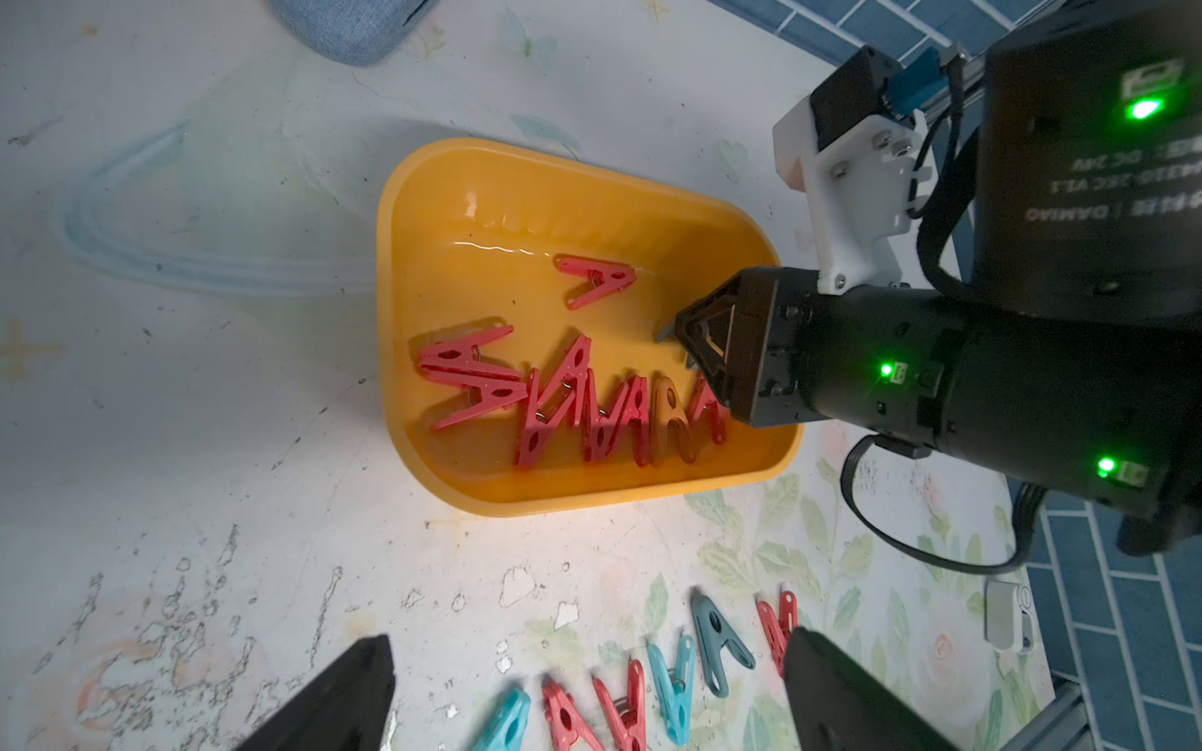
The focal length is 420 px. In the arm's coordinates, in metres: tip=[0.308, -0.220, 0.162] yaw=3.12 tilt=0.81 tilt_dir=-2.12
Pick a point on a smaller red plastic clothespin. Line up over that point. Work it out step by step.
Smaller red plastic clothespin: pixel (570, 728)
Where the gripper would land: (458, 555)
Offset right in the picture ≈ 0.063 m
Offset up in the picture ≈ -0.087 m
Picture right, in the arm's axes = (cos(yaw), sin(yaw)) = (cos(3.12), sin(3.12)) = (-1.000, 0.022)
Picture up, in the arm's axes = (-sin(yaw), cos(yaw)) = (-0.022, -1.000)
Move = offset right × picture right + offset up × picture up = 0.063 × (-1.000, 0.022) + (-0.087) × (-0.022, -1.000) = (-0.061, 0.088) m
New position = tip + move = (0.308, -0.220) + (-0.061, 0.088) = (0.247, -0.132) m
Distance to move = √((-0.061)² + 0.088²) = 0.107 m
Lined up to begin with (within 0.02 m)? 0.107 ≥ 0.02, so no
